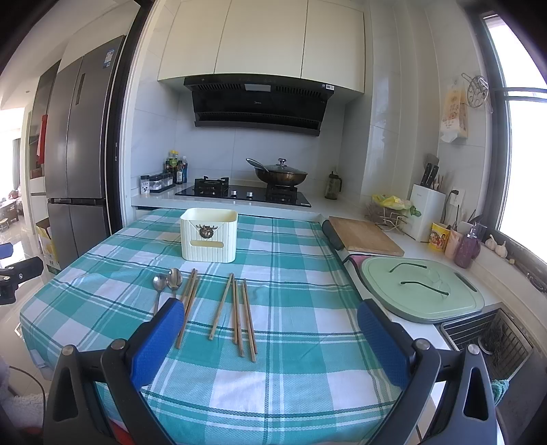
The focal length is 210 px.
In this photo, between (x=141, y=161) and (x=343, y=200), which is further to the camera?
(x=343, y=200)

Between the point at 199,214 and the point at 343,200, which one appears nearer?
the point at 199,214

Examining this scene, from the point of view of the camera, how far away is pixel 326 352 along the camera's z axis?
0.330 meters

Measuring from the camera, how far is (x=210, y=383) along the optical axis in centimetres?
24.9

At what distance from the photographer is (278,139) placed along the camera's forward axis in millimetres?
1399

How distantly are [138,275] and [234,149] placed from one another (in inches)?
47.64

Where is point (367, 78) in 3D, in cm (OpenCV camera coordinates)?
(56.3, -91.0, 85.7)

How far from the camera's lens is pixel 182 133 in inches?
53.72

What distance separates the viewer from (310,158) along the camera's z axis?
1.446 meters

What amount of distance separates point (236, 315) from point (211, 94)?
131.1cm

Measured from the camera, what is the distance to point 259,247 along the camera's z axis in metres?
0.715

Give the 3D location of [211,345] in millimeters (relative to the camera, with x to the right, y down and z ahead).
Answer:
(-101, 189, 323)

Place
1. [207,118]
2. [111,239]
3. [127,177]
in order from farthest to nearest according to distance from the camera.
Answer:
[207,118], [127,177], [111,239]

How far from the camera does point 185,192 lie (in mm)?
1111

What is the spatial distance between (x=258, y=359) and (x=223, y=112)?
4.591 feet

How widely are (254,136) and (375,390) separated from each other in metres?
1.533

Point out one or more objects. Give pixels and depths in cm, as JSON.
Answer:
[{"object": "cream holder", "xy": [209, 234], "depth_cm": 55.4}, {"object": "tabletop", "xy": [294, 346], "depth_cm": 34.3}]

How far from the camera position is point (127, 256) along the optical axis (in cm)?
54.1
